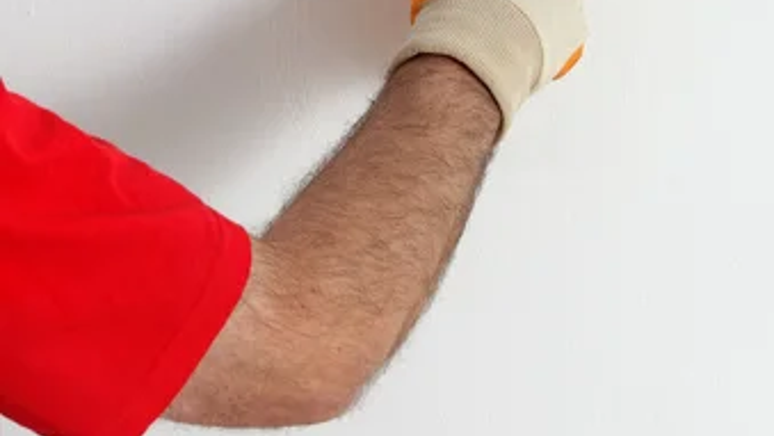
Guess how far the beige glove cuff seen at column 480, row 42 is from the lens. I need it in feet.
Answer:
4.0 feet
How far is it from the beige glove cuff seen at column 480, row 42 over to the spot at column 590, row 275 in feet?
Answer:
0.8 feet
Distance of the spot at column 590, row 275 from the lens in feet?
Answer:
4.6 feet
